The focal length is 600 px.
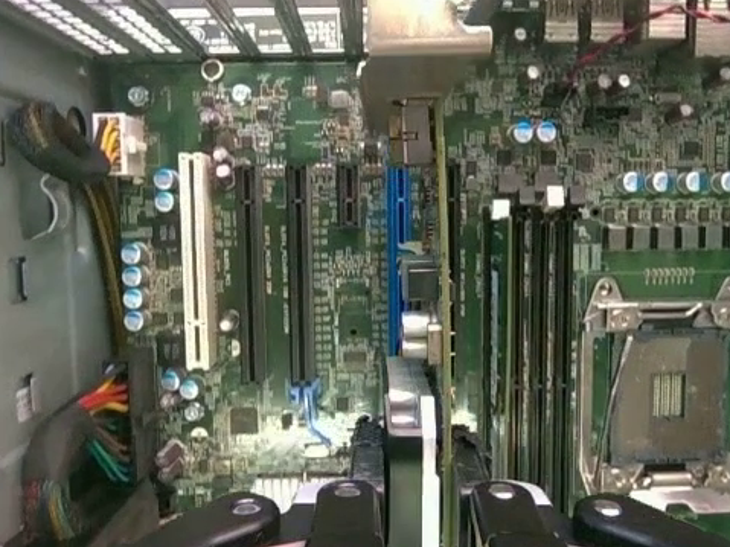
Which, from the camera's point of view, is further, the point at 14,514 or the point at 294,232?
the point at 294,232

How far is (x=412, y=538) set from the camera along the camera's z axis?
13.1 cm

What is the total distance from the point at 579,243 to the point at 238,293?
0.145 m

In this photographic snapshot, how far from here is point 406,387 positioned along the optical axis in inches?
5.66

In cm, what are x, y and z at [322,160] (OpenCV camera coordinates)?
(-1.7, -4.6, 24.6)

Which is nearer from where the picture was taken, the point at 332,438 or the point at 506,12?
the point at 506,12

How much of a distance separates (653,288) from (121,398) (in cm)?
22.0

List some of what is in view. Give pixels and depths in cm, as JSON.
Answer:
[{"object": "empty CPU socket", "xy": [666, 396], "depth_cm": 25.6}, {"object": "motherboard", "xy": [325, 268], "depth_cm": 25.1}]

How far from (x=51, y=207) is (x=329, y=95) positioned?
11.2cm

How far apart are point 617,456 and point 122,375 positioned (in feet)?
0.680

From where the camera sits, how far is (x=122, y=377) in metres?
0.233

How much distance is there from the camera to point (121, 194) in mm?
248

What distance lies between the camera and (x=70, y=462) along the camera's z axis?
7.69 inches

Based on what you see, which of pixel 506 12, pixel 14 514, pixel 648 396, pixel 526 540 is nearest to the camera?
pixel 526 540

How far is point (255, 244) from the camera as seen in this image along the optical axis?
0.247 m

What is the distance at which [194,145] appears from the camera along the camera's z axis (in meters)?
0.246

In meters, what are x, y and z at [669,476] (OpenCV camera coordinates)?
(0.131, 0.087, 0.255)

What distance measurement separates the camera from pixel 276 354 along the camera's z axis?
254mm
